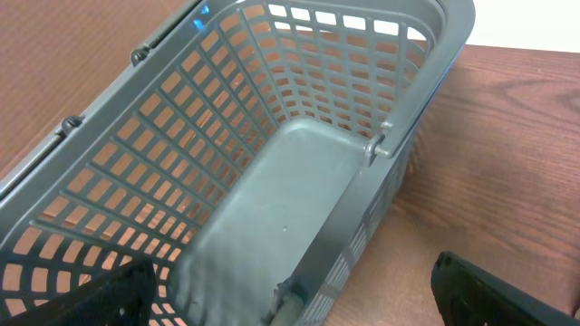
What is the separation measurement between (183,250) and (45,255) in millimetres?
185

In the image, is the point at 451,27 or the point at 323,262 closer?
the point at 323,262

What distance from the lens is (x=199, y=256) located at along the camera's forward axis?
1.526ft

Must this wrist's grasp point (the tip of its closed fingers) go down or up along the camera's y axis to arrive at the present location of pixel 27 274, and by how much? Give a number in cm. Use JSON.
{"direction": "down", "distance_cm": 7.0}

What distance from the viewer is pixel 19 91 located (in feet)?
1.23

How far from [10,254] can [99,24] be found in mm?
325

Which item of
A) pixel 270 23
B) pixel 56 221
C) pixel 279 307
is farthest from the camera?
pixel 270 23

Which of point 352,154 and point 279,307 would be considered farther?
point 352,154

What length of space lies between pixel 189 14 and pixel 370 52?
0.21m

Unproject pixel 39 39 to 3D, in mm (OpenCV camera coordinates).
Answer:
(-327, -161, 376)

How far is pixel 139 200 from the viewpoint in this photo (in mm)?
380

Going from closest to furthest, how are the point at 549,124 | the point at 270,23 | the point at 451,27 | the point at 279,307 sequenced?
the point at 279,307, the point at 451,27, the point at 270,23, the point at 549,124

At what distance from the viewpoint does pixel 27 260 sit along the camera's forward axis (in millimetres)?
273

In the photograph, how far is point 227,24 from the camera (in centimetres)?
37.0

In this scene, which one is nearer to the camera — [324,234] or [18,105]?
[324,234]

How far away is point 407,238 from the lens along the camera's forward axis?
409 mm

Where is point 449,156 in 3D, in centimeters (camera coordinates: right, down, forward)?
(24.1, -1.2, 44.8)

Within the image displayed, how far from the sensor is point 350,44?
32.9cm

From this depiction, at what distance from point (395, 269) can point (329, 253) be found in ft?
0.93

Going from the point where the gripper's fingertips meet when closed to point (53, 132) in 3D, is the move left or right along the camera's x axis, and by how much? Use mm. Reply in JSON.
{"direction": "left", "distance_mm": 229}

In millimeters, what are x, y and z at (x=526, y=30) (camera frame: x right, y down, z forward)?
(384, -220, 479)

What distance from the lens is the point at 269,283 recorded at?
41.4 cm

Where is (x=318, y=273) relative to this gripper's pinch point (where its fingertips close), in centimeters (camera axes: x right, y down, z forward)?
(1.4, 2.3, 5.7)

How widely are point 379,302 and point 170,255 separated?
309 millimetres

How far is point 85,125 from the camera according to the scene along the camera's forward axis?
29.0 cm

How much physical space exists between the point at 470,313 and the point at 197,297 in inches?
17.04

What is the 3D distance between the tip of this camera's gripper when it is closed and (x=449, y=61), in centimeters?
16.0
